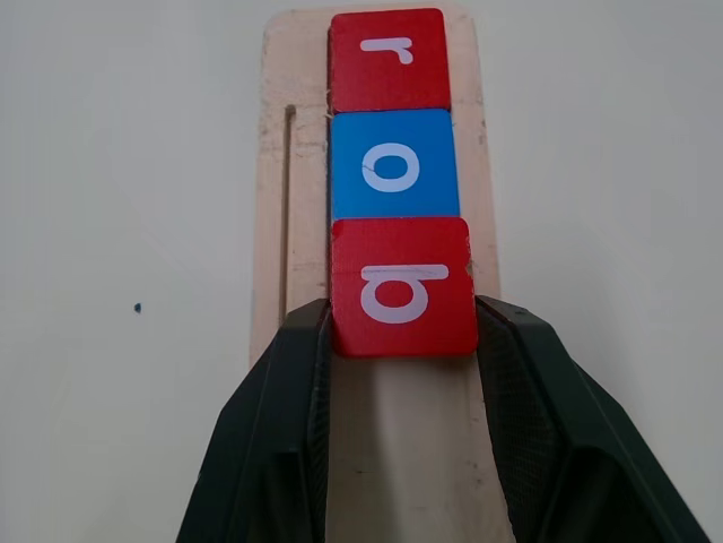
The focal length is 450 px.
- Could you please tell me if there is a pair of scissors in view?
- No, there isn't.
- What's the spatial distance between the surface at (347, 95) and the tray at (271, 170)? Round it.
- 3 cm
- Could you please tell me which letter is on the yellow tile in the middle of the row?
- The middle tile is actually blue, and it shows the letter o.
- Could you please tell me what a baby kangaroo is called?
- A baby kangaroo is called a joey.
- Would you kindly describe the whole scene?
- Three coloured tiles with white lowercase letters sit in a row on a pale wooden tray, which rests on a plain white surface. Two dark gripper fingers reach in from the bottom, on either side of the nearest tile. A small dark speck is visible on the surface to the left.
